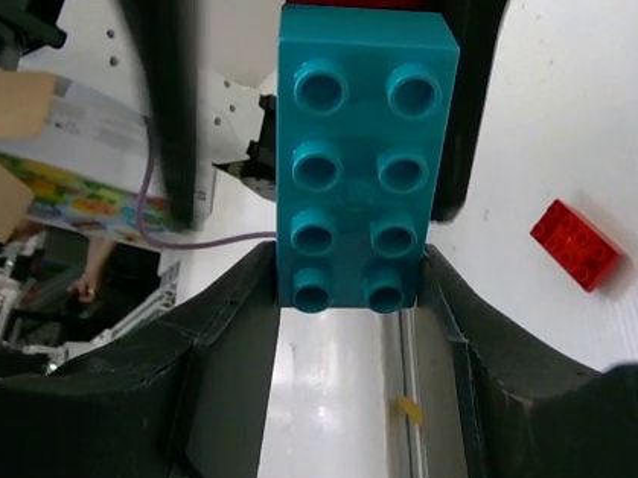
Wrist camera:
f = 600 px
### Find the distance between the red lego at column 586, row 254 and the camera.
0.374 m

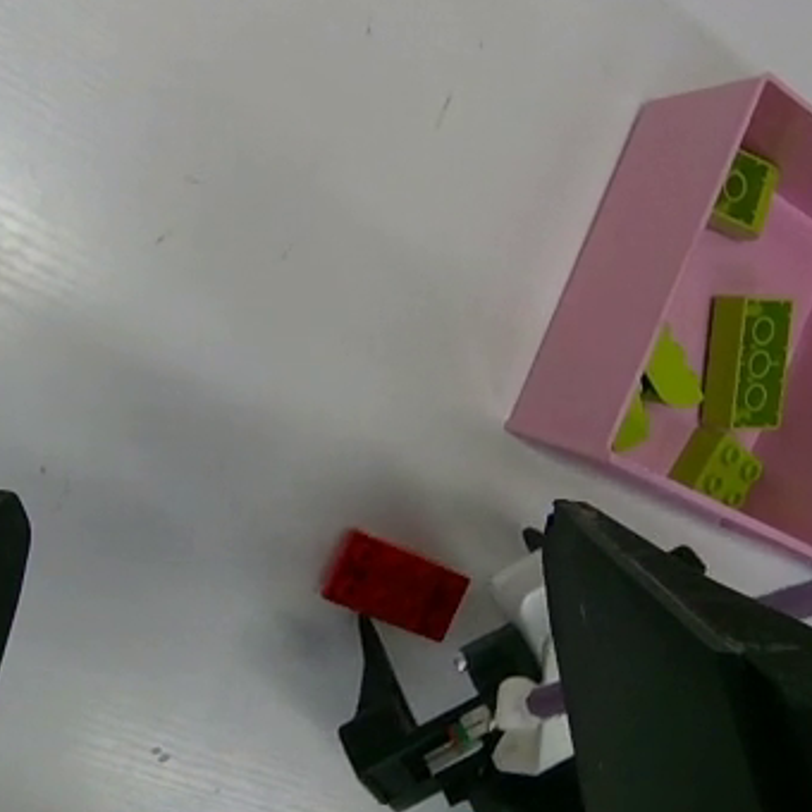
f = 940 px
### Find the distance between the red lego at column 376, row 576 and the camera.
0.406 m

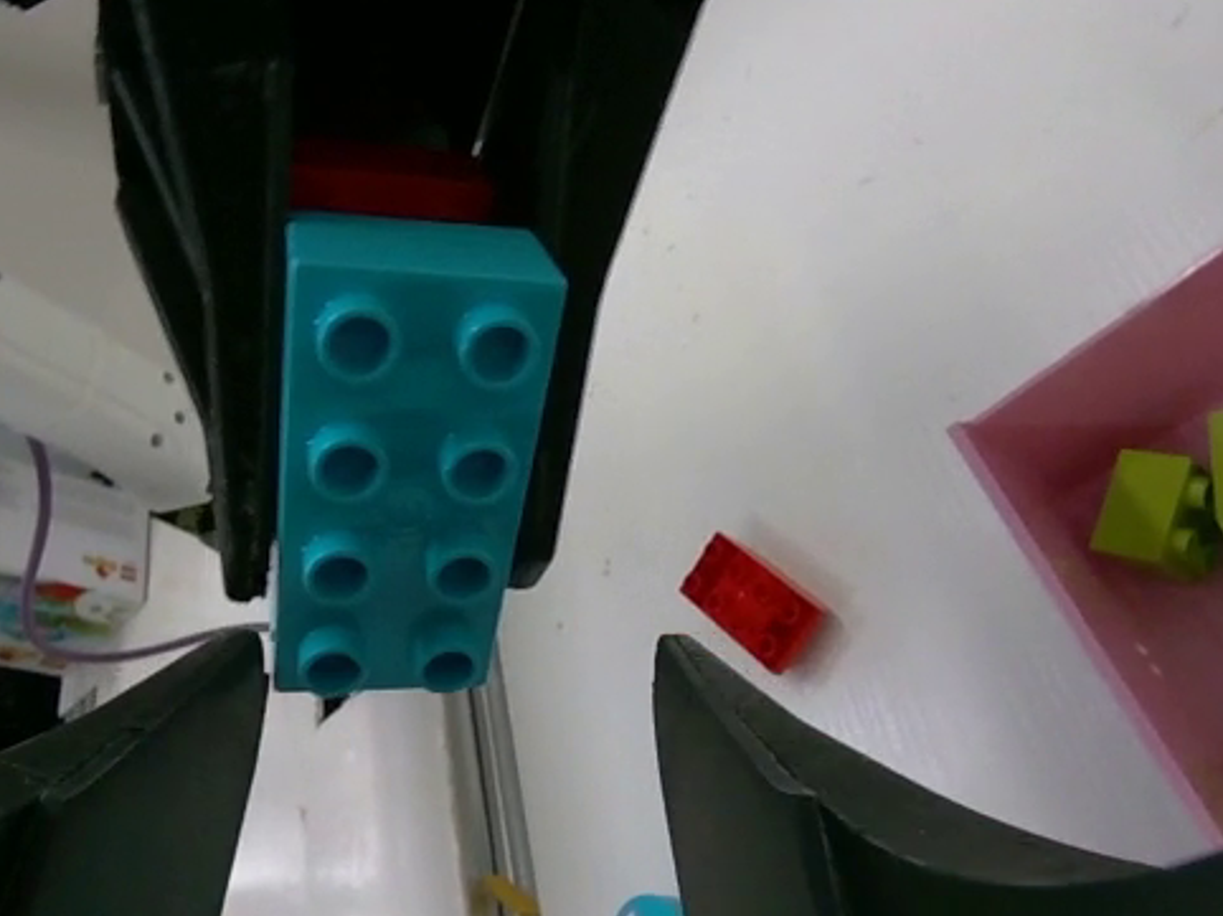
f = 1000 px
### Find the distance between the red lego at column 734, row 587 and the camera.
0.411 m

